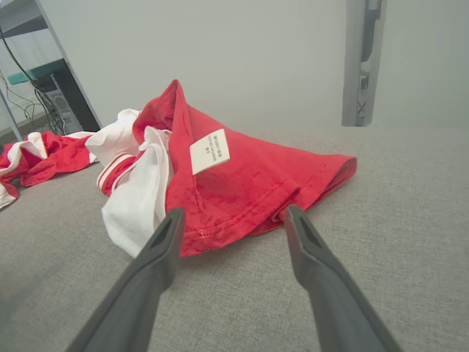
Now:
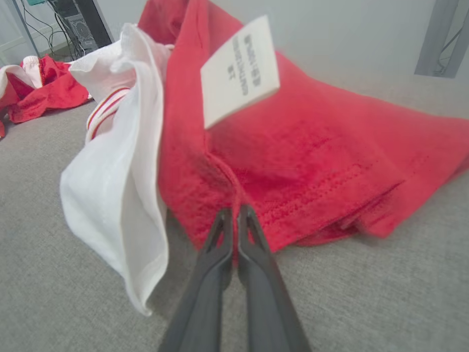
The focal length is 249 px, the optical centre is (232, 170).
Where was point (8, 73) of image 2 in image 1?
[21, 148]
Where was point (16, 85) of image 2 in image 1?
[27, 157]
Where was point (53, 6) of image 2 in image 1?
[33, 83]
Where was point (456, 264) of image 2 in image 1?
[337, 231]
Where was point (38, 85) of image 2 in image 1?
[44, 155]
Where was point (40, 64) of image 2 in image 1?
[42, 139]
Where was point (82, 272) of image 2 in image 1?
[113, 275]
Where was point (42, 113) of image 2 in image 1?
[51, 177]
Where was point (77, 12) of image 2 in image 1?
[56, 88]
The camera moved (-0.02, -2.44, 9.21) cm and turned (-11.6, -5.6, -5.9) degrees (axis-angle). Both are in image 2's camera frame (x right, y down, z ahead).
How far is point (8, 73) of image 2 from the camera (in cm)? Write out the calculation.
In image 1: (21, 148)
Lens distortion: too large to triangulate
Estimated depth: about 31.1 cm
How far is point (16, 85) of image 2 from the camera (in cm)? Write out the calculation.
In image 1: (27, 157)
Lens distortion: too large to triangulate
Estimated depth: about 32.2 cm
